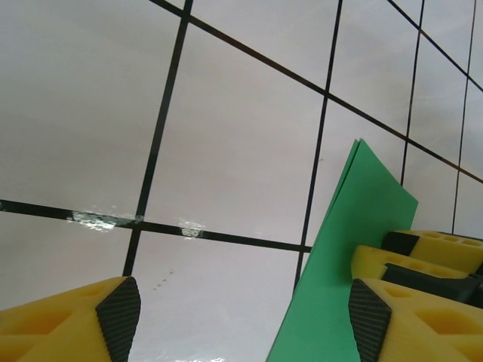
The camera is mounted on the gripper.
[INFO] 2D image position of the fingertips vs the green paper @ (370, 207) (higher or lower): lower
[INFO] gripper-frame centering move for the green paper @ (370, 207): right 9.3 cm / down 4.1 cm
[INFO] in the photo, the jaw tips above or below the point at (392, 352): above
